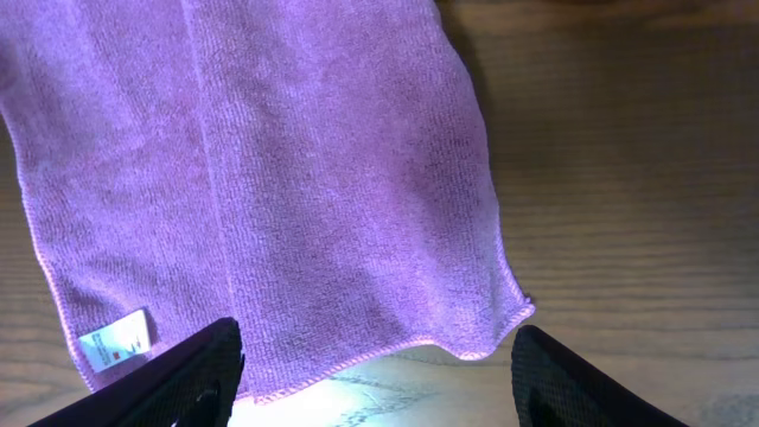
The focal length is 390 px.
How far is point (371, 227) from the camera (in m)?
0.18
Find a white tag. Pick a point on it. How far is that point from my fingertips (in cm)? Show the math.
Where the fingertips would meet: at (375, 353), depth ≈ 9.5 cm
White tag: at (120, 342), depth ≈ 19.9 cm
Forward = object depth − fingertip depth = 19.9 − 9.5 = 10.4 cm
Right of the fingertips ≈ -13.4 cm
Down from the fingertips ≈ 3.3 cm
Total distance = √(forward² + right² + down²) = √(10.4² + (-13.4)² + 3.3²) = 17.3 cm
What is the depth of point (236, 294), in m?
0.17
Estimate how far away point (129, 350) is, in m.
0.20
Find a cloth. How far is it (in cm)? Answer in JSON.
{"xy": [249, 134], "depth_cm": 18.2}
